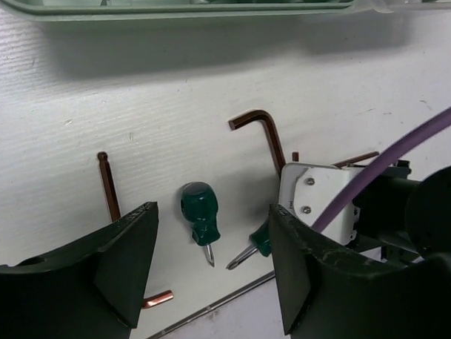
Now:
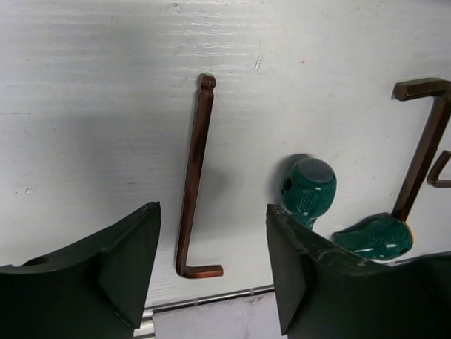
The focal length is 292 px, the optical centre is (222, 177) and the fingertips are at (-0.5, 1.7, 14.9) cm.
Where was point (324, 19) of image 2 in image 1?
[161, 101]
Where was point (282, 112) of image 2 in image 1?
[161, 160]
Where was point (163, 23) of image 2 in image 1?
[64, 132]
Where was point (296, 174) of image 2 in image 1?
[185, 195]
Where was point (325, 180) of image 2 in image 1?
[202, 191]
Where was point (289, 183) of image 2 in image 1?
[182, 202]
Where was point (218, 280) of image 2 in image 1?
[173, 306]
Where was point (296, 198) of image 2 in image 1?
[190, 210]
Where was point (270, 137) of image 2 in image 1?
[161, 178]
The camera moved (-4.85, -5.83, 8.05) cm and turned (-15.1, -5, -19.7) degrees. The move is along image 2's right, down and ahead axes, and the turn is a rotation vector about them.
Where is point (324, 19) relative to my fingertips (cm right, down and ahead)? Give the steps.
Same point in image 1: (161, 101)
Lens distortion: small
Without the rotation = (161, 101) rotated by (15.1, 5, 19.7) degrees = (227, -1)
Shift in x = 227 − 324 = -97 px
Pixels from centre = 227 − 222 = 5 px
Depth = (focal length × move right − pixels from centre × move ahead) ÷ shift = (292 × (-4.85) − 5 × 8.05) ÷ (-97) = (-1416.2 − 40.25) ÷ (-97) = -1456.45 ÷ (-97) = 15.0 cm
Right of the camera = (x − centre x) × depth ÷ focal length = (324 − 222) × 15.0 ÷ 292 = 5.2 cm
Down from the camera = (y − centre y) × depth ÷ focal length = (19 − 177) × 15.0 ÷ 292 = -8.1 cm
Offset = (right, down, depth) − fingertips = (5.2, -8.1, 15.0) − (-0.5, 1.7, 14.9) = (5.7, -9.8, 0.1) cm
Between the fingers? no
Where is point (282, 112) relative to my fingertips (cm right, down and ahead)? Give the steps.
Same point in image 1: (161, 160)
Lens distortion: small
Without the rotation = (161, 160) rotated by (15.1, 5, 19.7) degrees = (207, 65)
Shift in x = 207 − 282 = -75 px
Pixels from centre = 207 − 222 = -15 px
Depth = (focal length × move right − pixels from centre × move ahead) ÷ shift = (292 × (-4.85) − (-15) × 8.05) ÷ (-75) = (-1416.2 − (-120.75)) ÷ (-75) = -1295.45 ÷ (-75) = 17.3 cm
Right of the camera = (x − centre x) × depth ÷ focal length = (282 − 222) × 17.3 ÷ 292 = 3.6 cm
Down from the camera = (y − centre y) × depth ÷ focal length = (112 − 177) × 17.3 ÷ 292 = -3.9 cm
Offset = (right, down, depth) − fingertips = (3.6, -3.9, 17.3) − (-0.5, 1.7, 14.9) = (4.1, -5.6, 2.4) cm
Between the fingers? no
